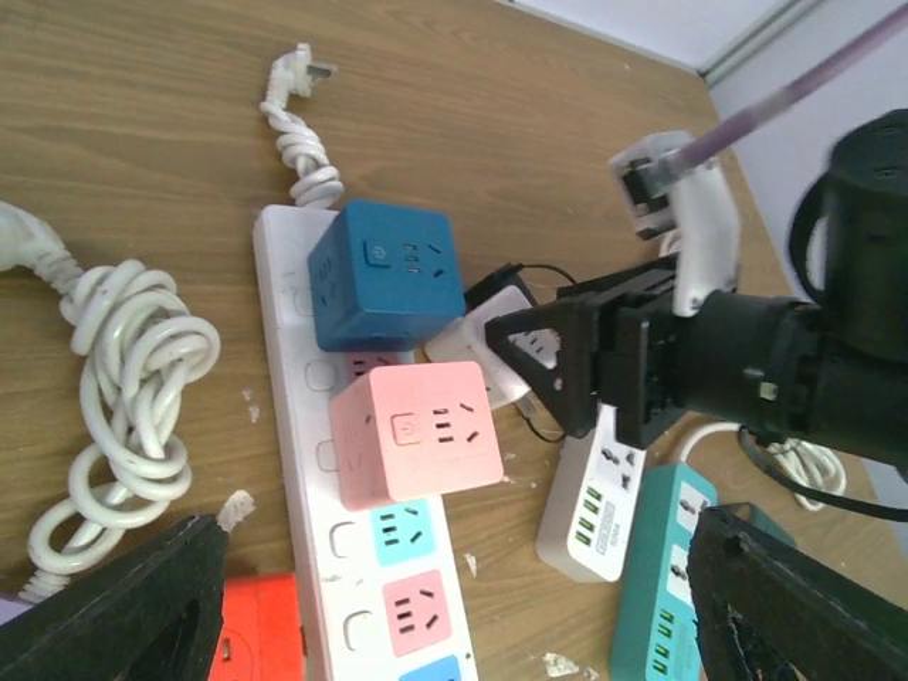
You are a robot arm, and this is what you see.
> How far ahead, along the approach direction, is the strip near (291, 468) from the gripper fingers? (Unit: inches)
6.0 inches
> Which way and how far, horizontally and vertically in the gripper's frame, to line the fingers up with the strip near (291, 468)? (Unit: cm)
Left: 8.0 centimetres, down: 10.2 centimetres
